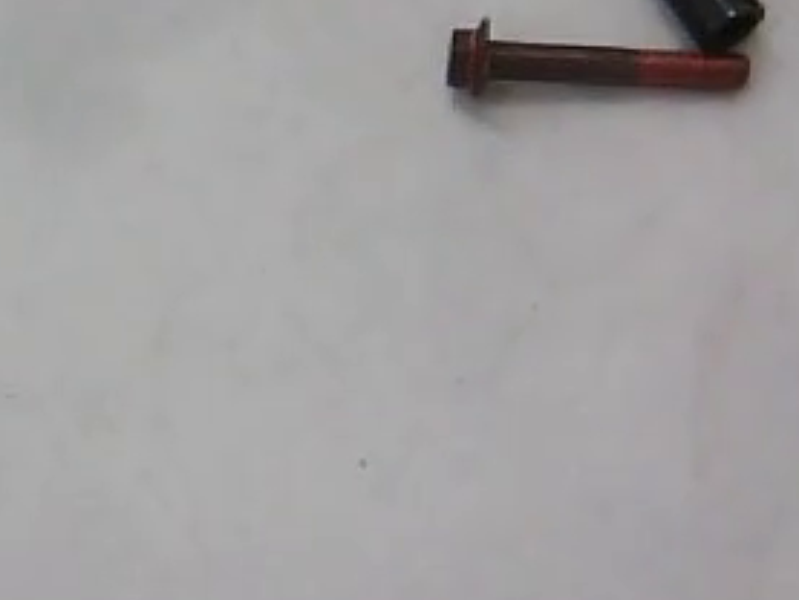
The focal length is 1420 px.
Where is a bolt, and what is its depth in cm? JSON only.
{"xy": [480, 59], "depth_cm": 36.7}
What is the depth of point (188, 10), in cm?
40.9
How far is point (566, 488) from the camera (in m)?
0.34
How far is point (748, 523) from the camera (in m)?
0.33
